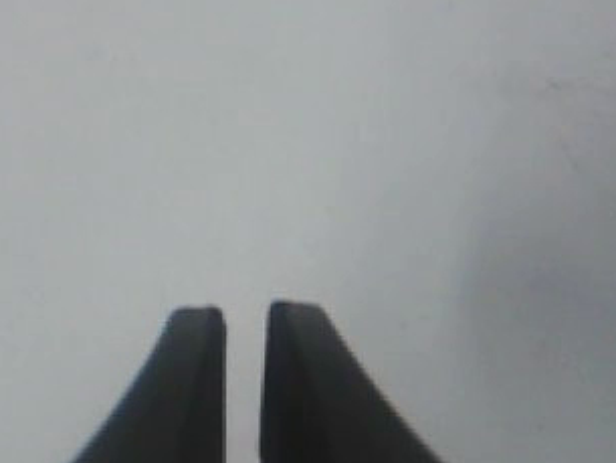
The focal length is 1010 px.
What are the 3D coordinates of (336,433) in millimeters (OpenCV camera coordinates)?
(2, 17, 90)

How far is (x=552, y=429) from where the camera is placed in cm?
22.6

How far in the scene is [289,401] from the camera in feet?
0.313

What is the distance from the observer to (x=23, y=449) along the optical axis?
24.9cm

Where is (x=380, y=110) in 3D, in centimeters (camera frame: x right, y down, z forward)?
(1.7, -2.8, 23.2)

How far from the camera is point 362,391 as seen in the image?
9.8 centimetres

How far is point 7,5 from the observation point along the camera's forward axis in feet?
0.818

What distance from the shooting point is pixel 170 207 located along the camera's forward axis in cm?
24.1

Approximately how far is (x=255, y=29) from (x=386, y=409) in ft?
0.513

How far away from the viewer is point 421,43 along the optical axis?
0.230 meters

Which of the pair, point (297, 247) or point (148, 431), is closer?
point (148, 431)

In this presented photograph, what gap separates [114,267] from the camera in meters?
0.244

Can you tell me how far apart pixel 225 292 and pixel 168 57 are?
0.191 ft

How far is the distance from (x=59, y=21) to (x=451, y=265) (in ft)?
0.371

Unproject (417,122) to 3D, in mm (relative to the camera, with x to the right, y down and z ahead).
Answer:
(25, -25, 230)

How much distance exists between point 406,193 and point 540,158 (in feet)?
0.098

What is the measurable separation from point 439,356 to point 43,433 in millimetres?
97

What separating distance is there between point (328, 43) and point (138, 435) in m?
0.159

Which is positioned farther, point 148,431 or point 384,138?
point 384,138

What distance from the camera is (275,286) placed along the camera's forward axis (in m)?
0.237

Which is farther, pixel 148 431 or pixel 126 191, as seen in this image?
pixel 126 191
